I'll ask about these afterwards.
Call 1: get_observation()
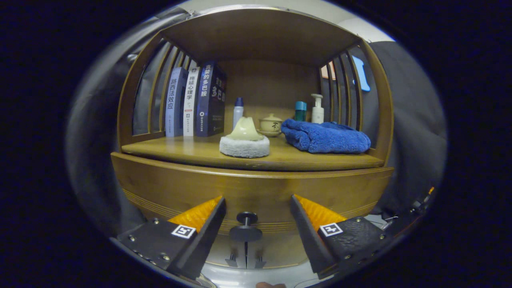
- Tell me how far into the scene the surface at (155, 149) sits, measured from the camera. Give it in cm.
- 16.9 cm from the camera.
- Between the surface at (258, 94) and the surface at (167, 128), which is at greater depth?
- The surface at (258, 94) is further away.
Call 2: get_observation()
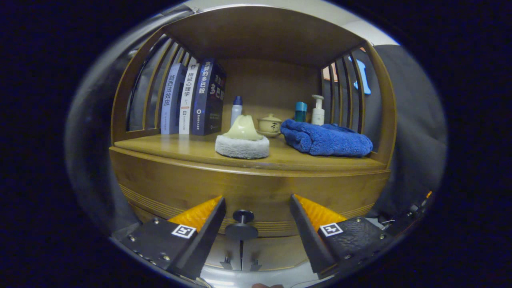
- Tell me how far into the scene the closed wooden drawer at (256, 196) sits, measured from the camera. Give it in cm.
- 14.0 cm from the camera.
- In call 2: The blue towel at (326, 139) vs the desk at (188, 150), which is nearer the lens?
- The desk.
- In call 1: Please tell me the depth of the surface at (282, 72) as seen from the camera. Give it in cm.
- That's 44.5 cm.
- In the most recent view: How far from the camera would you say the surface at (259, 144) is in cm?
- Roughly 16.1 cm from the viewpoint.
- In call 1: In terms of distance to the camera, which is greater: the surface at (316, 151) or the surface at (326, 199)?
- Looks like the surface at (316, 151).
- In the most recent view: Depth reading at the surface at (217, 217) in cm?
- Close to 10.4 cm.
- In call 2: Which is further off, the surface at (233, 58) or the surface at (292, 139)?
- The surface at (233, 58), it's more distant.
